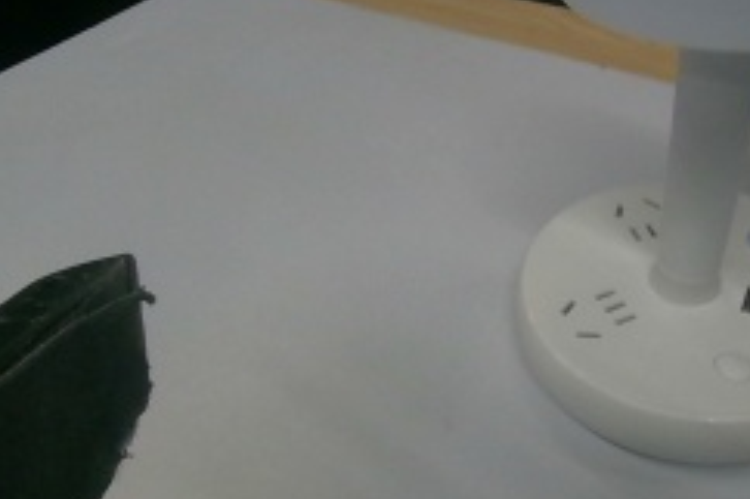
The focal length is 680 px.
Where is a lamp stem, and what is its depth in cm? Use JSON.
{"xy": [720, 79], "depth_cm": 17.7}
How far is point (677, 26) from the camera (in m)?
0.14
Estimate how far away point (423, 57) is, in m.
0.45
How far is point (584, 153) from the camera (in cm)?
34.8
